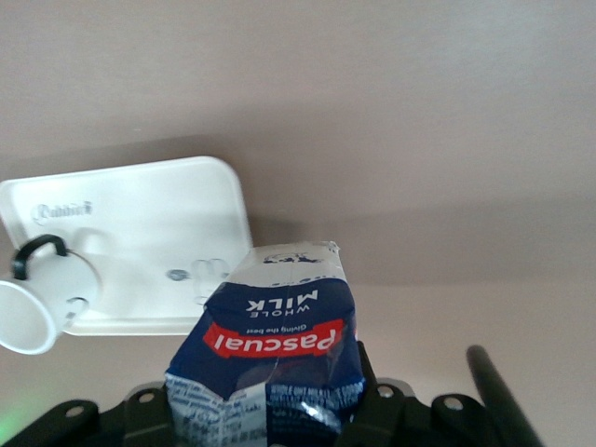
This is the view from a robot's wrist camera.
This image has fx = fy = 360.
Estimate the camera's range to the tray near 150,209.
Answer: Roughly 405 millimetres
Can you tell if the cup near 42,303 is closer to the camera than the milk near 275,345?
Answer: No
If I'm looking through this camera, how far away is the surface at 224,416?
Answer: Roughly 111 millimetres
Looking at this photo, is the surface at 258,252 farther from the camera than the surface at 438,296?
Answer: No
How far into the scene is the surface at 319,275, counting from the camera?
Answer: Roughly 209 millimetres
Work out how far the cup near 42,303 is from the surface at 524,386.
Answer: Roughly 544 millimetres
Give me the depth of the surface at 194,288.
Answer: Roughly 435 millimetres
